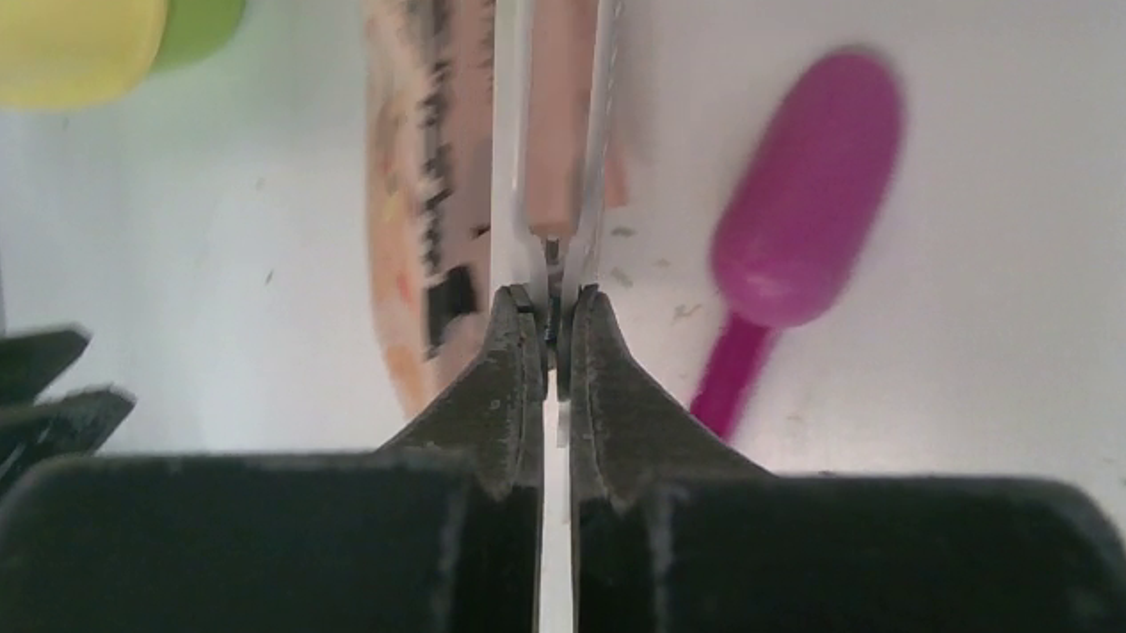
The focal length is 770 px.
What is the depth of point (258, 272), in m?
0.521
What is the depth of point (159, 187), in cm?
56.6
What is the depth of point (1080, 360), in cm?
28.8
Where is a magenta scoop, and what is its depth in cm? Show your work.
Location: (799, 214)
Opposite edges: (726, 210), (850, 273)
Apparent size = √((850 - 726)² + (273 - 210)²) = 139 px
Actual size ≈ 5.5 cm
Depth = focal length · actual size / apparent size = 770 · 5.5 / 139 = 30.5 cm
